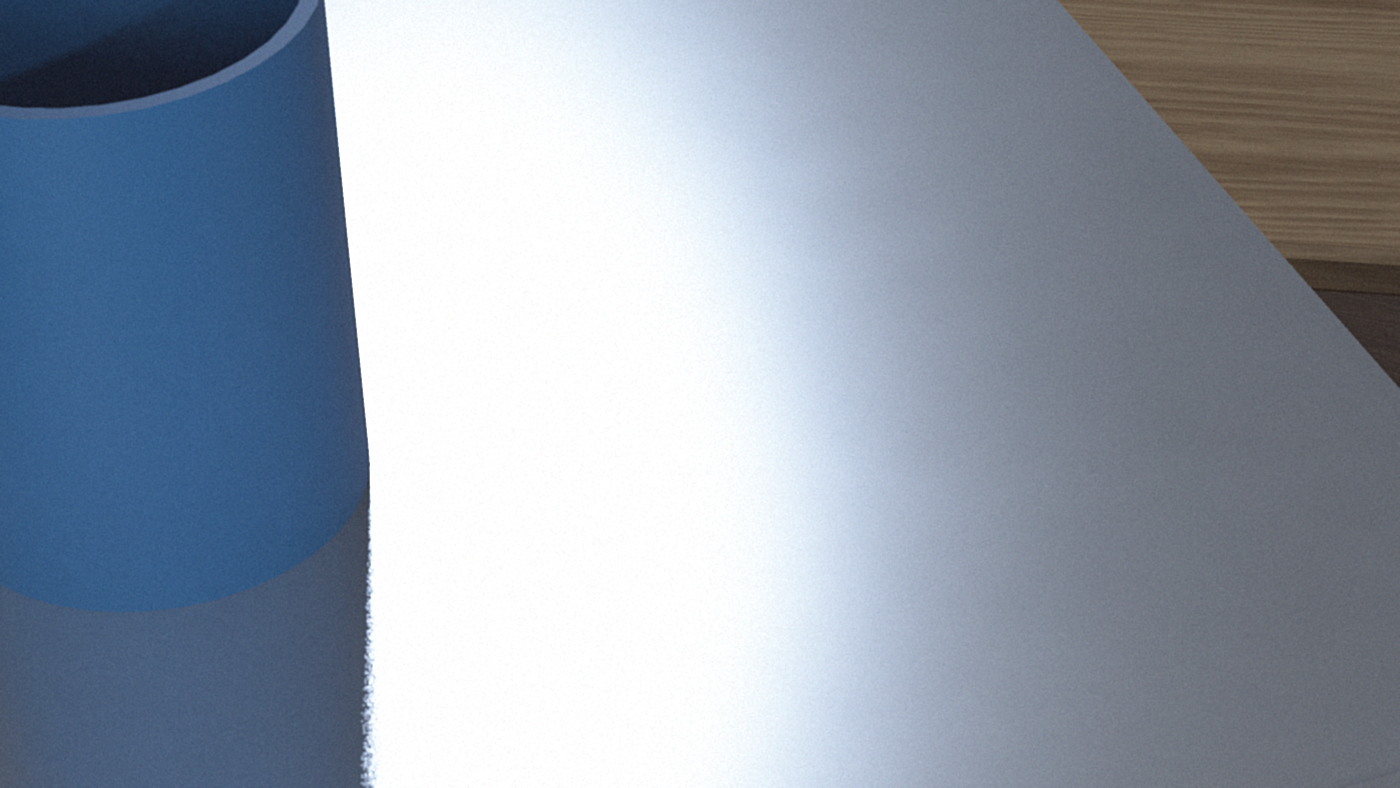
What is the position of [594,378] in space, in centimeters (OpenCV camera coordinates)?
(-1.9, -0.3, 62.9)

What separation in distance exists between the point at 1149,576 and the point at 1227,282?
0.087 meters

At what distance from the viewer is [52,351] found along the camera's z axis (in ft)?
1.798

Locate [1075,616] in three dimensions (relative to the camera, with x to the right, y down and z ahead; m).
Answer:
(0.061, 0.036, 0.573)

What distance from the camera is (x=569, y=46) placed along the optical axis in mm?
721

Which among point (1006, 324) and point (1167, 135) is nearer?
point (1006, 324)

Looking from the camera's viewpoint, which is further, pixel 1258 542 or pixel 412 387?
pixel 412 387

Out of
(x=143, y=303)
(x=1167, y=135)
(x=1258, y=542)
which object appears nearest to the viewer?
(x=143, y=303)

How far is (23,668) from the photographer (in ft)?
1.865

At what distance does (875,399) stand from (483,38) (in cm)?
14.8

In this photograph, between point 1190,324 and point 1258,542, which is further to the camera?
point 1190,324

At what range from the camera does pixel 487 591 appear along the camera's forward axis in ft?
1.908

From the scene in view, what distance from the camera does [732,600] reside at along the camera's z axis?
0.578 m

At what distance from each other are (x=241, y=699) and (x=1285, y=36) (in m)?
1.539

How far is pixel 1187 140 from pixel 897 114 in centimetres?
126.3

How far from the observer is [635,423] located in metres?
0.618

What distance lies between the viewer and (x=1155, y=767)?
54.4cm

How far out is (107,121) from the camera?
523 millimetres

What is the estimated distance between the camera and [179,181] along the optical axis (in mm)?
534

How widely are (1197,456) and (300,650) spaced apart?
15.8 cm

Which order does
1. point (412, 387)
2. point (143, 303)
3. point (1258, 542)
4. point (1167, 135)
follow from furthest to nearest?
point (1167, 135) → point (412, 387) → point (1258, 542) → point (143, 303)

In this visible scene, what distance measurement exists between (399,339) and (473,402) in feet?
0.080

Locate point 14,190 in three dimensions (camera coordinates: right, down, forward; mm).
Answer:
(-104, -31, 531)
